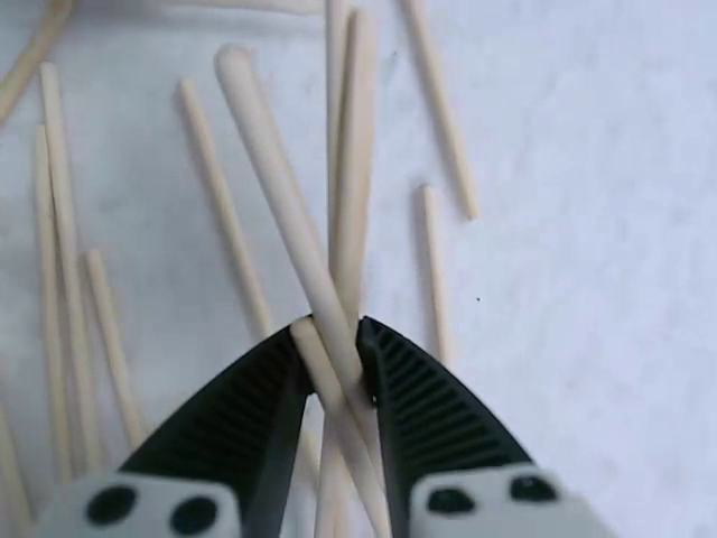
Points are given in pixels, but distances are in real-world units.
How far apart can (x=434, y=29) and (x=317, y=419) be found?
13.4 cm

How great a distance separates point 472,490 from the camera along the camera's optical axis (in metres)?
0.08

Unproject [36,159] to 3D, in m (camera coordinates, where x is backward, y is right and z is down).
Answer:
(-0.170, -0.112, -0.037)

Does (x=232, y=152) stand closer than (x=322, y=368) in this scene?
No

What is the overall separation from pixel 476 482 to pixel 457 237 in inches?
3.92

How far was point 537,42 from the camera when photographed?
0.17 metres

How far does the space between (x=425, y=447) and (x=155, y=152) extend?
135 millimetres

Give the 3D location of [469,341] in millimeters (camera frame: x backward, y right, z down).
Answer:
(-169, 34, 24)

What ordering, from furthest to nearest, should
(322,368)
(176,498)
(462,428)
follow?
(322,368) > (462,428) > (176,498)

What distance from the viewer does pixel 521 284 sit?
0.17m

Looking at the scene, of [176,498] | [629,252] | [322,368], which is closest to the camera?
[176,498]

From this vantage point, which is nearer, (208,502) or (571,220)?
(208,502)

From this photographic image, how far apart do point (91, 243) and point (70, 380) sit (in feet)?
0.15

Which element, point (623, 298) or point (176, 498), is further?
point (623, 298)

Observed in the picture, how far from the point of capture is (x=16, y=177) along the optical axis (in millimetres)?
171

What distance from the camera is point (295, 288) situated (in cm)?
17.2

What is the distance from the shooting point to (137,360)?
17.3 centimetres

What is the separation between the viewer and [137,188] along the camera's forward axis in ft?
0.56

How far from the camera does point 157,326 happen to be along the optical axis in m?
0.17

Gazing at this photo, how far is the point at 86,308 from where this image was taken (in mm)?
172

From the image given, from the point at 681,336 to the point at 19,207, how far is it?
22.4cm

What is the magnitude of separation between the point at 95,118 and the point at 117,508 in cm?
14.1

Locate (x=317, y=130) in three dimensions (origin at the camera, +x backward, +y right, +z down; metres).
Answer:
(-0.169, -0.017, -0.046)
